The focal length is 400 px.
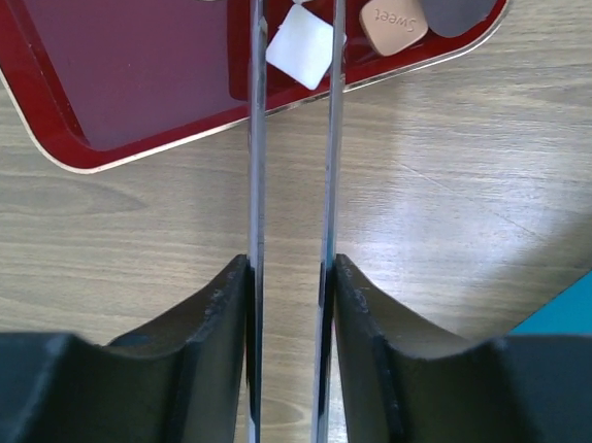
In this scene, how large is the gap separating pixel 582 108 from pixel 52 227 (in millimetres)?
301

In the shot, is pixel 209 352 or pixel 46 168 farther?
pixel 46 168

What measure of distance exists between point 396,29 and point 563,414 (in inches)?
6.91

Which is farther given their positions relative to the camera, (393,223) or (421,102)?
(393,223)

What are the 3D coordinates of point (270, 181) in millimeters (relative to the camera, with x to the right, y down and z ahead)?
(-14, -22, 221)

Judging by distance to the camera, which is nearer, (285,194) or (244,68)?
(244,68)

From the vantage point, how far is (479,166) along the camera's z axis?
0.20 meters

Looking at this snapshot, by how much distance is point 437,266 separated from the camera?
0.22 meters

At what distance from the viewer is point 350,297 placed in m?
0.10

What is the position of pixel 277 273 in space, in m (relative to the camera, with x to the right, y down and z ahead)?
(-0.011, 0.031, 0.240)

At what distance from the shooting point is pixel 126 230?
9.66 inches

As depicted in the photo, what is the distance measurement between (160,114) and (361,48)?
11.1 cm

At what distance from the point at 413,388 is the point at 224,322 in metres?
0.05

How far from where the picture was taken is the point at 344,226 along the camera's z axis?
0.22 meters

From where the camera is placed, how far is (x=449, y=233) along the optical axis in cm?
21.6

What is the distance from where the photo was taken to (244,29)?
194 millimetres

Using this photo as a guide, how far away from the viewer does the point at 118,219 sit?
0.24 m
